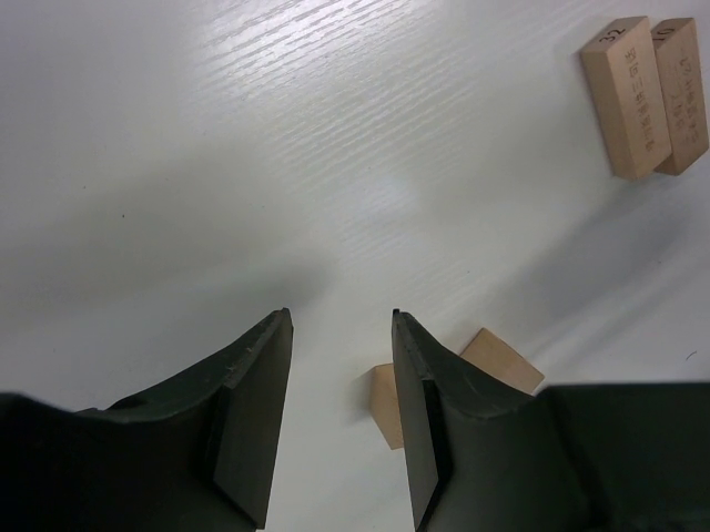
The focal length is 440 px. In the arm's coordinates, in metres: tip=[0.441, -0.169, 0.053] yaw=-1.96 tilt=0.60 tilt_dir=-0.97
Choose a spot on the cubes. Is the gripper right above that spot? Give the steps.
Cubes: at (499, 360)
Where the gripper would land: (307, 274)
Gap right in the image ~ 0.097 m
Gap up in the image ~ -0.059 m
Image right, in the arm's axes = (cos(yaw), sin(yaw)) = (cos(-1.96), sin(-1.96)) = (-0.379, -0.925)
Image up, in the arm's axes = (-sin(yaw), cos(yaw)) = (0.925, -0.379)
Move = gap right * image right + gap up * image up = 0.097 * (-0.379, -0.925) + (-0.059) * (0.925, -0.379) = (-0.091, -0.067) m
Target = tip + move = (0.441, -0.169) + (-0.091, -0.067) = (0.350, -0.236) m
Distance to move = sqrt((-0.091)**2 + (-0.067)**2) = 0.113 m
Lined up (within 0.02 m)? 0.113 >= 0.02, so no
